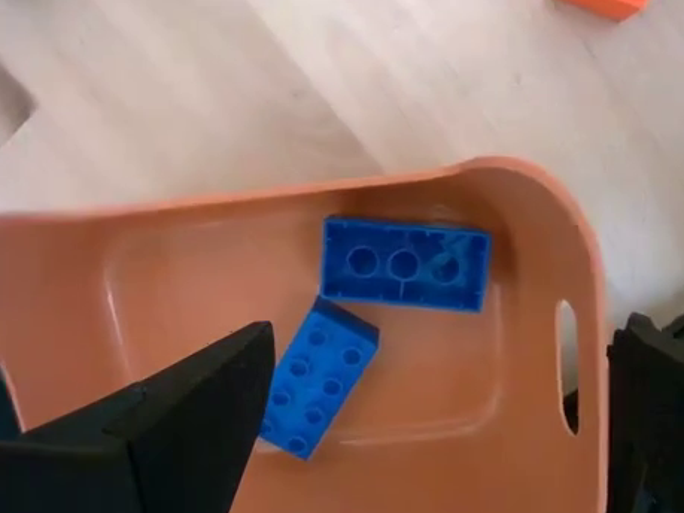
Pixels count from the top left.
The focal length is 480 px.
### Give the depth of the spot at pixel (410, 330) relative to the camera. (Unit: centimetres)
20.7 cm.

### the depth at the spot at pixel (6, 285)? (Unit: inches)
7.0 in.

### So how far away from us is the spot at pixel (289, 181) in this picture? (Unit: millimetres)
205 mm.

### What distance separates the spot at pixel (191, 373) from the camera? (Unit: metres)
0.081 m.

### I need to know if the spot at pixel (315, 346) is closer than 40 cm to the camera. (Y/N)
Y.

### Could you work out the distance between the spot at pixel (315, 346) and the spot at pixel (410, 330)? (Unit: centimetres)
4.3 cm.

